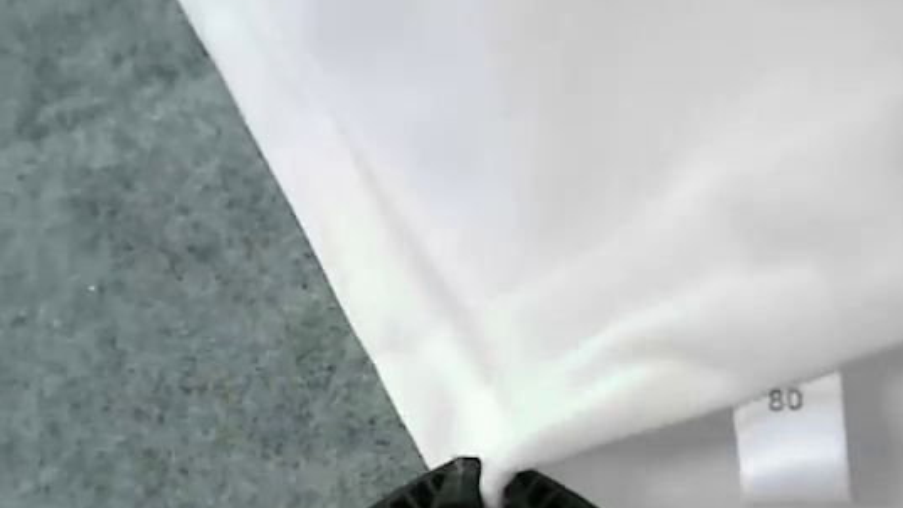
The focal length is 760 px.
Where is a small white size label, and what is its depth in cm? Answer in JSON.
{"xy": [791, 439], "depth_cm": 11.5}
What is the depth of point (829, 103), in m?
0.11
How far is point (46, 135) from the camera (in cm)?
16.6
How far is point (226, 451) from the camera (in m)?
0.16
